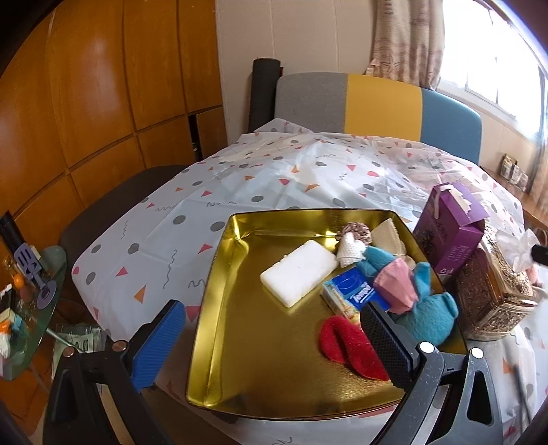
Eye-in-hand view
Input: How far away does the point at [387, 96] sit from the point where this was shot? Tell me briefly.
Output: The point at [387, 96] sits 0.719 metres from the camera.
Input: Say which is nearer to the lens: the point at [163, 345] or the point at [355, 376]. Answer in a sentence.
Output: For the point at [163, 345] versus the point at [355, 376], closer to the camera is the point at [163, 345].
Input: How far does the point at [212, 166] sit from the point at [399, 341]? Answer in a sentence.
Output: In the real scene, the point at [399, 341] and the point at [212, 166] are separated by 0.705 metres, point to point.
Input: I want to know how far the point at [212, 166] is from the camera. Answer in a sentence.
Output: In camera coordinates, the point at [212, 166] has a depth of 0.660 metres.
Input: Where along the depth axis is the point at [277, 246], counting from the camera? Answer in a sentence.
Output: The distance from the camera to the point at [277, 246] is 0.343 metres.
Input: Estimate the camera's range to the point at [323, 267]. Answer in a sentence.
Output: The z-distance from the camera to the point at [323, 267] is 0.272 metres.
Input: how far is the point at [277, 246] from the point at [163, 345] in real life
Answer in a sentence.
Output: In the real scene, the point at [163, 345] and the point at [277, 246] are separated by 0.273 metres, point to point.
